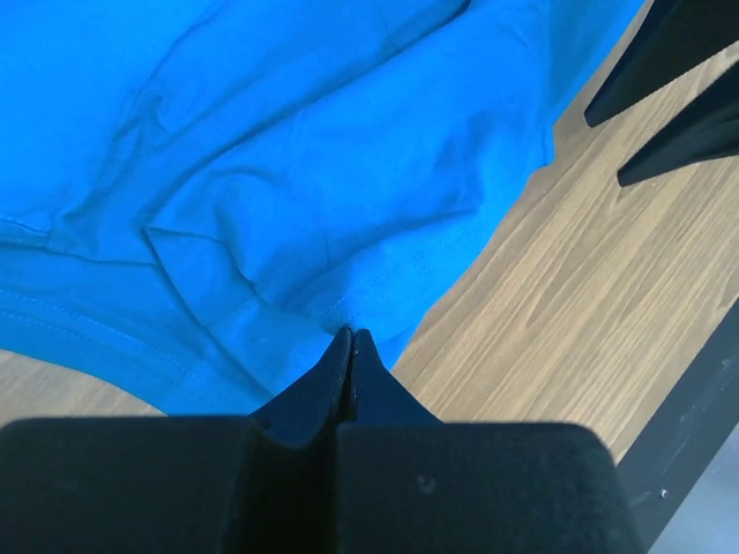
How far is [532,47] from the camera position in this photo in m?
0.205

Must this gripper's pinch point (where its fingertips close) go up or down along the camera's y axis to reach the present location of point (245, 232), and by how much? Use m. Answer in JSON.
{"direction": "up", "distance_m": 0.036}

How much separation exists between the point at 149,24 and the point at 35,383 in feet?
0.448

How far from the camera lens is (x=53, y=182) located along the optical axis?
0.480 feet

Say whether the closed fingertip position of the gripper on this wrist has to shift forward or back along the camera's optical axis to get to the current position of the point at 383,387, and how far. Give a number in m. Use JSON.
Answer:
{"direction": "back", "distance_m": 0.055}

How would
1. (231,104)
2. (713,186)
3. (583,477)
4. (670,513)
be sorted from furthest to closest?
(670,513)
(713,186)
(231,104)
(583,477)

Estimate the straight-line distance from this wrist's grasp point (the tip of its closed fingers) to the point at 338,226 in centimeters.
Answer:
5.9

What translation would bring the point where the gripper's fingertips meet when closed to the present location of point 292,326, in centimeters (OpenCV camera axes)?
(-2.9, 0.2, 4.9)

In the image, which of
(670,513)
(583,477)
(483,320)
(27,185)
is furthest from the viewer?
(670,513)

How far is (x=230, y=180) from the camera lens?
0.173 m

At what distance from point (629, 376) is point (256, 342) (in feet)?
0.949

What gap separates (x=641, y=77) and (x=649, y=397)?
0.891 feet

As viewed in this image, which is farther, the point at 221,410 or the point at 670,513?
the point at 670,513

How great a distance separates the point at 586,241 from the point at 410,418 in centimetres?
24.4

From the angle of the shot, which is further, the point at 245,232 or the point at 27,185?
the point at 245,232

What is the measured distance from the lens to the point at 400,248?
0.184 m

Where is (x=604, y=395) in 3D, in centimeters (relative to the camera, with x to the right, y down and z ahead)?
(17.1, 8.3, 33.2)

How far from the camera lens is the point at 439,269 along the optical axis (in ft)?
0.639

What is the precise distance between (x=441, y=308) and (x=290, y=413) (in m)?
0.173

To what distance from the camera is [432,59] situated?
0.190 meters

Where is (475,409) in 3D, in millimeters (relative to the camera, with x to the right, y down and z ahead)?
(63, 77, 276)

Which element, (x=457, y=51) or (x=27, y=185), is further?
(x=457, y=51)

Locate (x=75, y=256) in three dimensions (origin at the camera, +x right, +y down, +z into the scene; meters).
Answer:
(-0.106, -0.010, 0.160)

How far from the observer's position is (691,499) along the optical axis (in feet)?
1.412

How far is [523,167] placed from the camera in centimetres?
21.5

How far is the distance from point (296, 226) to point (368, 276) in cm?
3.7

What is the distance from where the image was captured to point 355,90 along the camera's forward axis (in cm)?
18.2
